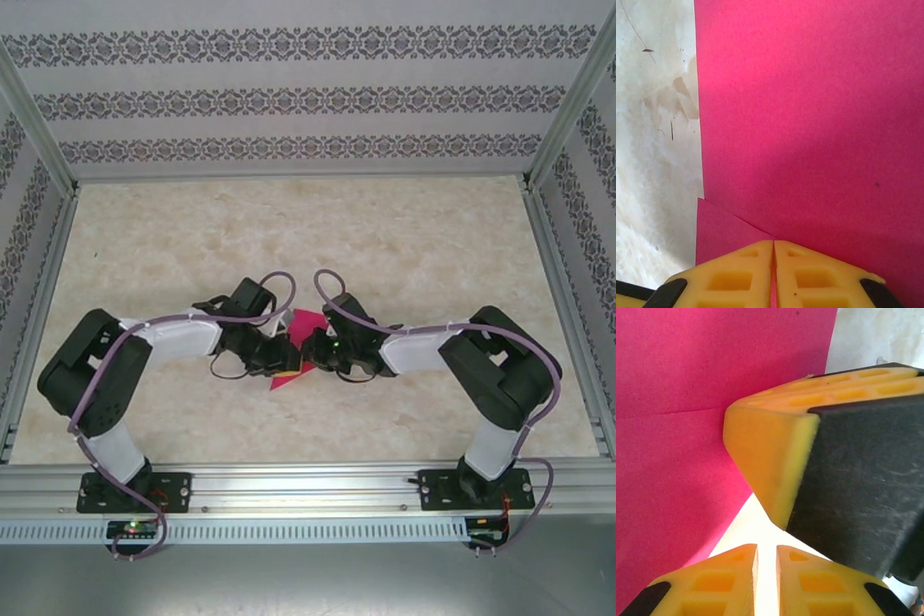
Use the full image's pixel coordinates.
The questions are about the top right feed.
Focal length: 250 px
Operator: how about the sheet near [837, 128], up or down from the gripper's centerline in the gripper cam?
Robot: Camera frame says up.
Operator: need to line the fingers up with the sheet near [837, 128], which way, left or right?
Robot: Right.
